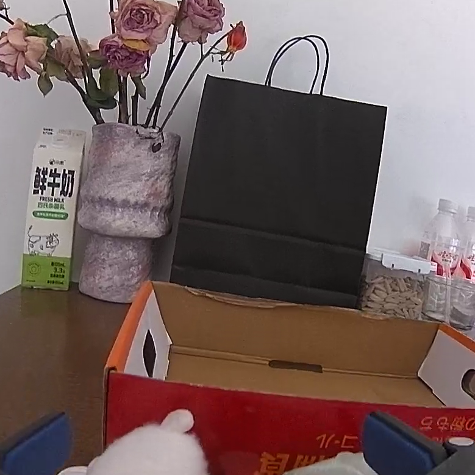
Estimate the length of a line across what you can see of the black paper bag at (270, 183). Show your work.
Actual size ≈ 24.8 cm
Opposite edges: (188, 170), (373, 201)
Apparent size = √((373 − 188)² + (201 − 170)²) = 188 px
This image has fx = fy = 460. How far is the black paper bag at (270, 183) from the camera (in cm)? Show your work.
Depth = focal length × actual size / apparent size = 460 × 24.8 / 188 = 60.7 cm
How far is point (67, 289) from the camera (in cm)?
63.5
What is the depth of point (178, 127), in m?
0.65
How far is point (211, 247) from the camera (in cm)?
59.4
